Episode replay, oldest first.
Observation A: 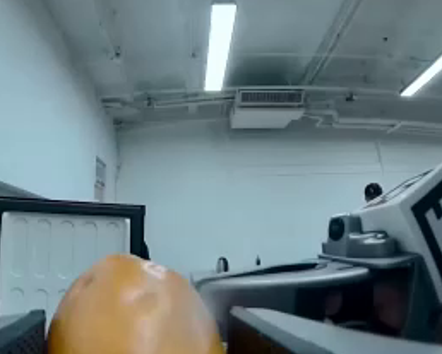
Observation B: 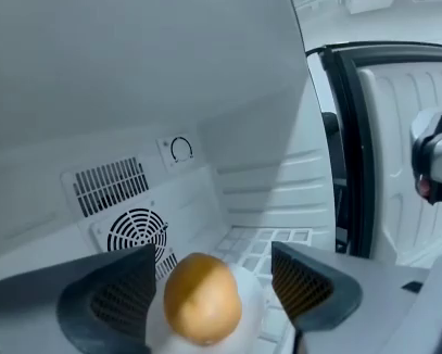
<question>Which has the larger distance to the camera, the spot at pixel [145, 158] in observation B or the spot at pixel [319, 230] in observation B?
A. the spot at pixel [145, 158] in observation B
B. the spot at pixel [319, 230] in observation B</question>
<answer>B</answer>
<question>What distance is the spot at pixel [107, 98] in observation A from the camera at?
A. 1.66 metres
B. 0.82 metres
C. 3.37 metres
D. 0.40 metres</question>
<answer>C</answer>
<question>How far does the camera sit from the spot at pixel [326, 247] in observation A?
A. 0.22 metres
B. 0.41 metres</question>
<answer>A</answer>
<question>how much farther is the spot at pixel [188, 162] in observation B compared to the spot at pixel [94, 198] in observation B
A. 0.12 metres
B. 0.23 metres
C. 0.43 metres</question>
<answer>A</answer>
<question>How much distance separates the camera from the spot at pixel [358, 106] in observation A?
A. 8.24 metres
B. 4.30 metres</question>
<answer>B</answer>
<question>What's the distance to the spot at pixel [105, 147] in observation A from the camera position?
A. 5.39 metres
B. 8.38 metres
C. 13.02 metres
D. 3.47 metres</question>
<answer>D</answer>
